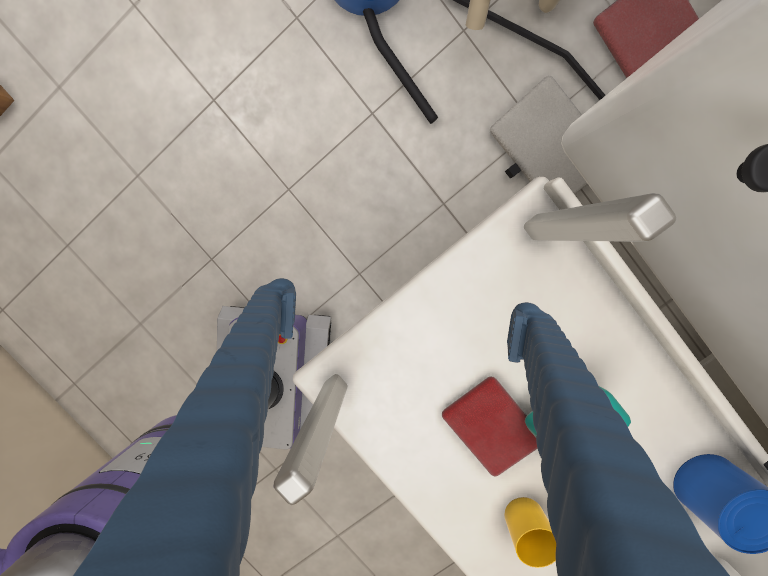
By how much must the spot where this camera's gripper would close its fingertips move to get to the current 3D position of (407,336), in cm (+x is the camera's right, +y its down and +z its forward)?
(3.7, 8.3, 43.1)

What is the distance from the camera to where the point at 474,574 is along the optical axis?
0.81 m

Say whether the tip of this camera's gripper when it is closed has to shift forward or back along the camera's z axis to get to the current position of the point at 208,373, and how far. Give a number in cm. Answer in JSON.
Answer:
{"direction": "back", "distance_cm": 18.5}

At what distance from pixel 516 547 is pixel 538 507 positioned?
0.340ft

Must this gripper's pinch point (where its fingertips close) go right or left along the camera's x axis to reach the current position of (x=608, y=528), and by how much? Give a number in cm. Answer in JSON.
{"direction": "right", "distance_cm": 3.0}

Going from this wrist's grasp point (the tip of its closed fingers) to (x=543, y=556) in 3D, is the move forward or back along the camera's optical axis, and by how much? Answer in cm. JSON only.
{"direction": "forward", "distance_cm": 41.9}

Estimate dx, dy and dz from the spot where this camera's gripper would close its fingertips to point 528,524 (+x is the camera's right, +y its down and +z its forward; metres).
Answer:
(0.294, 0.481, 0.403)

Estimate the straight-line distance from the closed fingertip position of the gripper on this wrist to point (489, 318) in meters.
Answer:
0.47

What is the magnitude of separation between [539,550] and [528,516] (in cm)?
9.1

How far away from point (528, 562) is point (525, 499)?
4.57 inches

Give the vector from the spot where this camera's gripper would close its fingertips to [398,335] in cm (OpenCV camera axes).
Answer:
(1.7, 8.1, 43.1)

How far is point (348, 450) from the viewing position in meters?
1.68

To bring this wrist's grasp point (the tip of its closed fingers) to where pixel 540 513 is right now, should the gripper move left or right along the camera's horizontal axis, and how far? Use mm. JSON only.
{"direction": "right", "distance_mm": 334}

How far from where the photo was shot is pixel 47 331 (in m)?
1.65

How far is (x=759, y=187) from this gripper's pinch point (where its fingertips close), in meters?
0.49

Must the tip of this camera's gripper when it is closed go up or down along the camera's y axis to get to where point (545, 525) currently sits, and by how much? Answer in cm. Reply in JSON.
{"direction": "down", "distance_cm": 48.1}

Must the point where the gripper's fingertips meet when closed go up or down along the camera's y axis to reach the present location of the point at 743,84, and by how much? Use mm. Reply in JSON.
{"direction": "up", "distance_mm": 311}

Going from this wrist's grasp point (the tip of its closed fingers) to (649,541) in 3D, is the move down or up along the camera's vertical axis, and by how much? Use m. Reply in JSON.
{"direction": "down", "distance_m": 0.024}

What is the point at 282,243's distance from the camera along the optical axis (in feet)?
5.04

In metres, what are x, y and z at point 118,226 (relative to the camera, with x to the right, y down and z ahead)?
(-1.257, -0.291, 1.557)
